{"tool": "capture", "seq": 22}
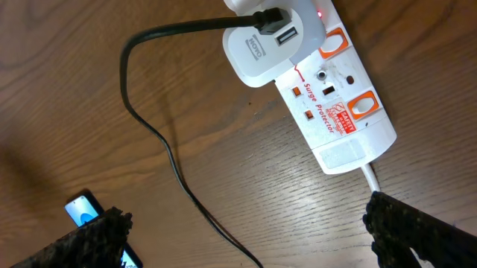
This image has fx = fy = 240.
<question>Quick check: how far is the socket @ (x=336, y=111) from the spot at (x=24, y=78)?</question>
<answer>The 3D distance between the socket @ (x=336, y=111) and the spot at (x=24, y=78) comes to 42.0 centimetres.</answer>
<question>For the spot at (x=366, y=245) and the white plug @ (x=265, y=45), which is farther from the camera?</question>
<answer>As for the spot at (x=366, y=245) and the white plug @ (x=265, y=45), the farther away is the spot at (x=366, y=245).</answer>
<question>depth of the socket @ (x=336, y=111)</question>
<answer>The distance between the lens and the socket @ (x=336, y=111) is 19.7 centimetres.</answer>
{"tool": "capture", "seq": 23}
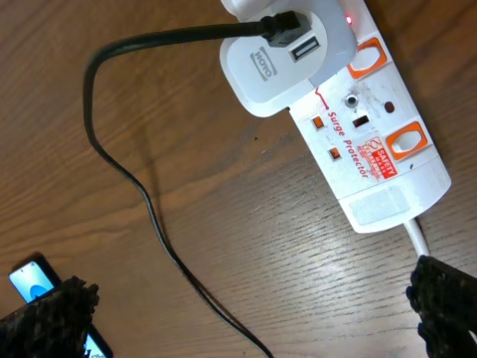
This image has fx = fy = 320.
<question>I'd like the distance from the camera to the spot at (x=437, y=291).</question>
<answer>In camera coordinates, the spot at (x=437, y=291) has a depth of 8.1 centimetres.</answer>
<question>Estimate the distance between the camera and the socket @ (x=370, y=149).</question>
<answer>The camera depth at the socket @ (x=370, y=149) is 19.7 centimetres.</answer>
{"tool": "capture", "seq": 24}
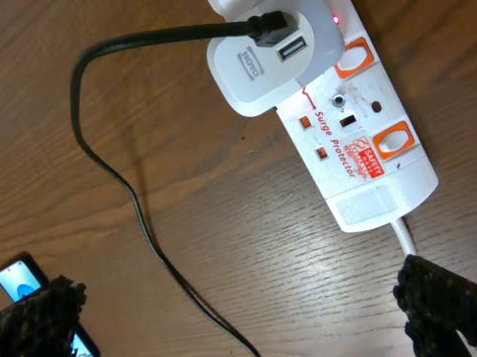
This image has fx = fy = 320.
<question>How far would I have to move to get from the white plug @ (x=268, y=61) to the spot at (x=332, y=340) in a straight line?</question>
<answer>The distance from the white plug @ (x=268, y=61) to the spot at (x=332, y=340) is 24.3 centimetres.</answer>
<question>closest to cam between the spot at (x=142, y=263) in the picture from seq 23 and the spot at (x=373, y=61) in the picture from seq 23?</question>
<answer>Measured from the camera, the closer of the spot at (x=142, y=263) in the picture from seq 23 and the spot at (x=373, y=61) in the picture from seq 23 is the spot at (x=373, y=61) in the picture from seq 23.</answer>
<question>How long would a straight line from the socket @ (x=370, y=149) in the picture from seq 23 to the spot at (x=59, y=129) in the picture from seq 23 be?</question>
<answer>As the crow flies, the socket @ (x=370, y=149) in the picture from seq 23 to the spot at (x=59, y=129) in the picture from seq 23 is 27.6 centimetres.</answer>
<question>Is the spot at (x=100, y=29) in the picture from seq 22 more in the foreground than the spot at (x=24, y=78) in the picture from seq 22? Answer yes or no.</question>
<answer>yes</answer>
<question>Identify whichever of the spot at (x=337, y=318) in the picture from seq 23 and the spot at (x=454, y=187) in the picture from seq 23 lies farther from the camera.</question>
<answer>Of the spot at (x=337, y=318) in the picture from seq 23 and the spot at (x=454, y=187) in the picture from seq 23, the camera is farther from the spot at (x=337, y=318) in the picture from seq 23.</answer>
